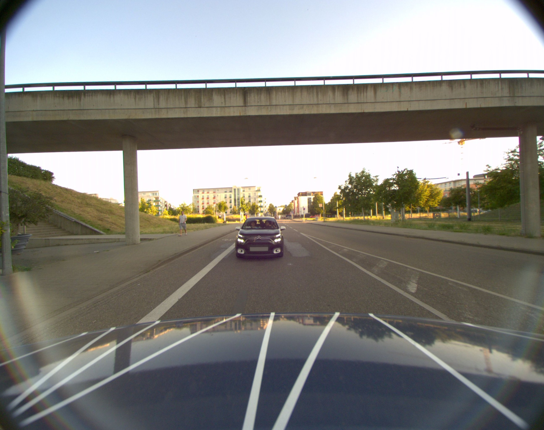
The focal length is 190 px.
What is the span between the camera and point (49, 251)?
9885 millimetres

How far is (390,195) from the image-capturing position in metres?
19.8

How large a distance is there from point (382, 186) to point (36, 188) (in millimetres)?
32934

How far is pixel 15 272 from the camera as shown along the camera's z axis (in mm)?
5262

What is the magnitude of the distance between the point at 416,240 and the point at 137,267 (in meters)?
13.9

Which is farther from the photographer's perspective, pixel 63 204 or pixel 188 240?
pixel 63 204

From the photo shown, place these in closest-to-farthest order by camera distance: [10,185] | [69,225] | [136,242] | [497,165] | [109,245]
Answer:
[136,242] < [109,245] < [69,225] < [10,185] < [497,165]

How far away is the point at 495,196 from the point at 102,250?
3772 cm

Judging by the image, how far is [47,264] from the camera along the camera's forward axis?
664 centimetres

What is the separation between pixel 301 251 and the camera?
8.62 metres

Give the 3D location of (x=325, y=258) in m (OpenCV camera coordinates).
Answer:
(1.96, 1.52, 7.11)

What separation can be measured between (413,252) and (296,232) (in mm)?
9626

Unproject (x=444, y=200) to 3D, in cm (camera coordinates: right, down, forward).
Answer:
(2725, -262, 3031)

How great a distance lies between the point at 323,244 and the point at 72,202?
23.4 meters

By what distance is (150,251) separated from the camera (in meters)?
8.42

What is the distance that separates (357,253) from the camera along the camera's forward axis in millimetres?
7828

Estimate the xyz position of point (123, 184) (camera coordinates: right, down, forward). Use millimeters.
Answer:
(-7479, -1638, 9536)

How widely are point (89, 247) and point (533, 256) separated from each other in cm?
1983

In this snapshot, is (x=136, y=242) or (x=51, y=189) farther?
(x=51, y=189)

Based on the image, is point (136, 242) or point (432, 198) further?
point (432, 198)

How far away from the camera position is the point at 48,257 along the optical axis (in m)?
7.99

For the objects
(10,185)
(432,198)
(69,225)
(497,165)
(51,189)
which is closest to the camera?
(69,225)

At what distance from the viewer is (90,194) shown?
22.7 m
